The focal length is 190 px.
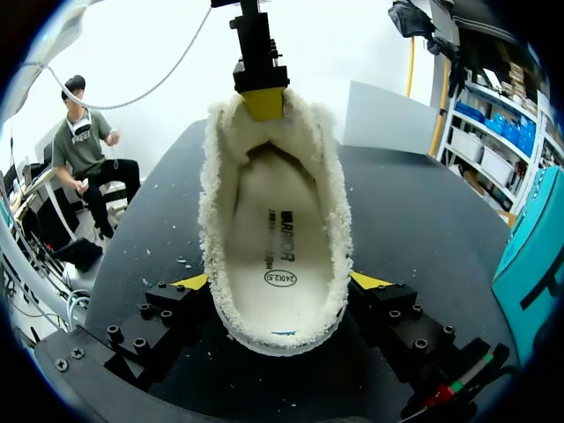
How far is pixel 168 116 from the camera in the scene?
1.198 m

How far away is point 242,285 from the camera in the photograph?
8.9 centimetres

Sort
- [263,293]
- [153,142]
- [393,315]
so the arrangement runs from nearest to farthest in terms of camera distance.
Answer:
[393,315] → [263,293] → [153,142]

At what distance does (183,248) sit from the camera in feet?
0.453

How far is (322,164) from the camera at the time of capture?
0.106m

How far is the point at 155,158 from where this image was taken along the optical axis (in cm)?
138.9

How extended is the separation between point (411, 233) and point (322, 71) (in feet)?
5.049

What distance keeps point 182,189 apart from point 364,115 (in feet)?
1.167

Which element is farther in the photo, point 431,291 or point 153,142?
point 153,142

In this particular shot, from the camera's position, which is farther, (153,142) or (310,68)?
(153,142)

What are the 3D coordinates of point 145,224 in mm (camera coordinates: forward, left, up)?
(158, 144, -16)

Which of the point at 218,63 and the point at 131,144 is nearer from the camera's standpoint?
the point at 218,63

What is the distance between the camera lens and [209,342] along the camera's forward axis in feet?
0.275

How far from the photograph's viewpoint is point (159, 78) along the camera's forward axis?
0.980 m

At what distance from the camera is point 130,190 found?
3.237 ft

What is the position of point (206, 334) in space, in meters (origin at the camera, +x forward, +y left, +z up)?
(0.087, 0.046, -0.076)

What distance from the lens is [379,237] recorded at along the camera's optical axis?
0.157m

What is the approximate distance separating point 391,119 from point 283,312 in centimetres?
43.0

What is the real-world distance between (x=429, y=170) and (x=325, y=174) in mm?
370

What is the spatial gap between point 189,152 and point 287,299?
332 mm

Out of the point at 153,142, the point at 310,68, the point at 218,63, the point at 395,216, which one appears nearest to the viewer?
the point at 395,216

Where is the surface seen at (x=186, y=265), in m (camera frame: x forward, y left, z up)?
(0.125, 0.074, -0.044)

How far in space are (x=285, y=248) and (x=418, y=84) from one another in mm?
2221
